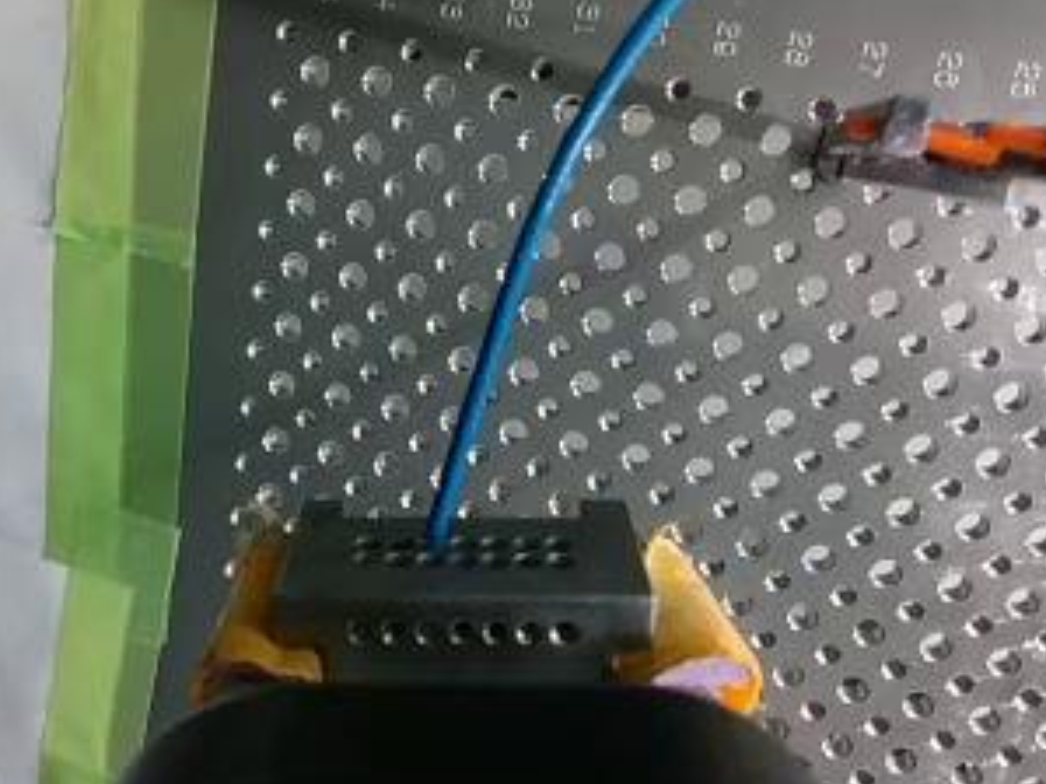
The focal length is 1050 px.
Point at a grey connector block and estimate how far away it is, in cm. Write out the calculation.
Position in the image: (463, 565)
Edges: (274, 591), (648, 591)
Size in pixels = 648 - 274 = 374 px
True size ≈ 4.4 cm
Distance from the camera = focal length · true size / size in pixels = 1050 · 4.4 / 374 = 12.4 cm
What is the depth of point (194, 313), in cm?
35.6
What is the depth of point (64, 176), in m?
0.355
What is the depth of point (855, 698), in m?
0.339
